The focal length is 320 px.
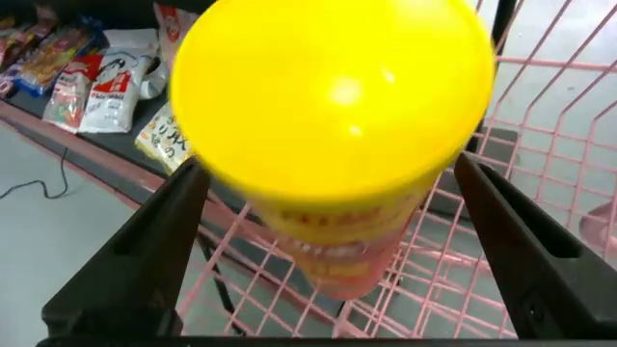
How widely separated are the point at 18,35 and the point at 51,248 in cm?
72.0

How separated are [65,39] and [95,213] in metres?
0.637

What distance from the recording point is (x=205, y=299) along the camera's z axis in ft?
3.011

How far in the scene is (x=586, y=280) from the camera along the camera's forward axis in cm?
6.7

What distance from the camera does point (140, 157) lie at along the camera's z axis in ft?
1.710

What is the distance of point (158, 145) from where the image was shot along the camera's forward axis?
492mm

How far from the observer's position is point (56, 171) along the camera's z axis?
4.278 ft

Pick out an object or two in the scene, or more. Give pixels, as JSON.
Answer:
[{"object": "yellow lid", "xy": [336, 145]}]

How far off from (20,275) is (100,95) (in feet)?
3.191

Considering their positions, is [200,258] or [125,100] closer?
[125,100]

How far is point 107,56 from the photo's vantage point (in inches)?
24.44

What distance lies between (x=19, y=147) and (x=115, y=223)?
2.482 ft

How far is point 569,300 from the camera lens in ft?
0.209

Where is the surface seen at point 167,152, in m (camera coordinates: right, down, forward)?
(-0.209, -0.036, 0.481)

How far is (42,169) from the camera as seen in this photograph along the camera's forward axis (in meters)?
1.333

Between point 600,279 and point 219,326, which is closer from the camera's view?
point 600,279

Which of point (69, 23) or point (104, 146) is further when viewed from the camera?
point (69, 23)

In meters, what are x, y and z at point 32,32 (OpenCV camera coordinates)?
(-0.743, -0.396, 0.866)
